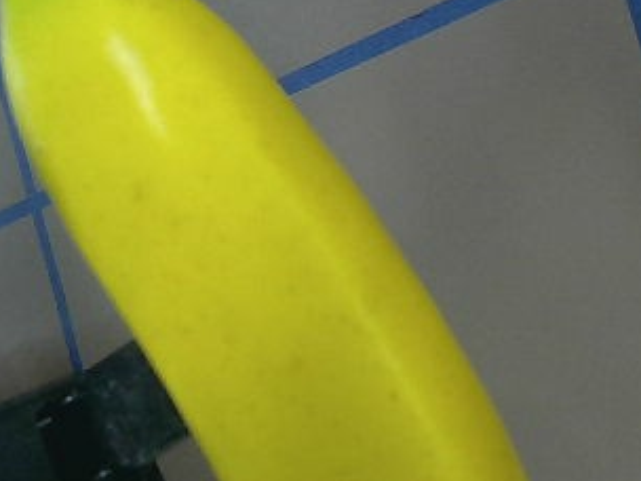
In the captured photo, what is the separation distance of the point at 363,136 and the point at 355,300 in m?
0.34

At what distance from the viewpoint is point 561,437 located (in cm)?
41.0

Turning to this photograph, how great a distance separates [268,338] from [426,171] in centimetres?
31.8

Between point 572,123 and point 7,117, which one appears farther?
point 7,117

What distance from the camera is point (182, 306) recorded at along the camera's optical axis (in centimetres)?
12.7

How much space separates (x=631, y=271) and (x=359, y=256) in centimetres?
28.2

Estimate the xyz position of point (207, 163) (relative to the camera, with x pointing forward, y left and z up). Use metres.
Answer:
(0.125, 0.014, 0.010)

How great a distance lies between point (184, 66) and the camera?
129mm

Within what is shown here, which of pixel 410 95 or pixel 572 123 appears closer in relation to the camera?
pixel 572 123

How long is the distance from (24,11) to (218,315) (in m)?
0.05

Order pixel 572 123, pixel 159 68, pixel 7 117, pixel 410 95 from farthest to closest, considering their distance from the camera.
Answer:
pixel 7 117
pixel 410 95
pixel 572 123
pixel 159 68

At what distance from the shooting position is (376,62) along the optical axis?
44.1 centimetres

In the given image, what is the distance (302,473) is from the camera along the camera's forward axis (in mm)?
123

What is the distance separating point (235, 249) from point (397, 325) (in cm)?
2.3

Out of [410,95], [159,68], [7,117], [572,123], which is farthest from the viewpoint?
[7,117]

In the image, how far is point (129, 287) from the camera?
131mm

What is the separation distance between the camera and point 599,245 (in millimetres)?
386

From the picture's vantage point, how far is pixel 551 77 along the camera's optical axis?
388 millimetres

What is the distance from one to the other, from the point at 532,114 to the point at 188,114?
29.2cm

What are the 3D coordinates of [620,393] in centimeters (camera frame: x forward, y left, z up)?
(39.0, -12.2, -6.2)

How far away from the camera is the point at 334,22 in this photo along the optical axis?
1.485 ft

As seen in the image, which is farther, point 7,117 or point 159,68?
point 7,117

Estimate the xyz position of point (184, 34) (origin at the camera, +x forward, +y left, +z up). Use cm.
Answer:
(13.2, 1.8, 2.8)
